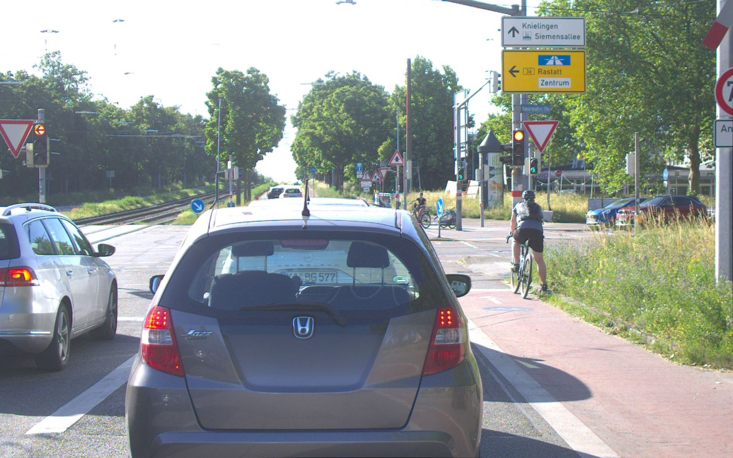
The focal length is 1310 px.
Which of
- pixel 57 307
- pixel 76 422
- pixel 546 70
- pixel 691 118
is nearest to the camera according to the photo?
pixel 76 422

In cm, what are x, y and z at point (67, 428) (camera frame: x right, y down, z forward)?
(-199, 136, 880)

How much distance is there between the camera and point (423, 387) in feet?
19.0

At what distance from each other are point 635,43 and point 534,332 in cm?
6186

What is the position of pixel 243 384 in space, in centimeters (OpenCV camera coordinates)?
(-53, 69, 571)

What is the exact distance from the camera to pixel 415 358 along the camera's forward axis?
5773 millimetres

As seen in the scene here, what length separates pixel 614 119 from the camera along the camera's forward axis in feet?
252

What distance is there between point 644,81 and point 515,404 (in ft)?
227

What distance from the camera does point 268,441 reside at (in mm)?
5687

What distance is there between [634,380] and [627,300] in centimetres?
460

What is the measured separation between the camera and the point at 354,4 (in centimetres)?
2672

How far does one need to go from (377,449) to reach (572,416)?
4249mm

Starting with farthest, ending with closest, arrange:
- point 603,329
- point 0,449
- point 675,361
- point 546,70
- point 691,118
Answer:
point 691,118 → point 546,70 → point 603,329 → point 675,361 → point 0,449

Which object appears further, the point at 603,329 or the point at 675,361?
the point at 603,329

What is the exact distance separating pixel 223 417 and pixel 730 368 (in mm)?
7699

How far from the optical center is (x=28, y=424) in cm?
904

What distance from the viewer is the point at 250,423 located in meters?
5.76

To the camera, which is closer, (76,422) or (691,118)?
(76,422)

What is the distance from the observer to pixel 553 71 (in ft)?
98.2

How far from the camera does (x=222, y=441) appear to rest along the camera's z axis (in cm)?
575

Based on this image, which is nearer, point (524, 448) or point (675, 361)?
point (524, 448)

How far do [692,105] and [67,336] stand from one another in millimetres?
66126

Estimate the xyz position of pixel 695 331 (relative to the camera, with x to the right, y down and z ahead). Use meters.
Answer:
(3.40, 1.09, 13.43)
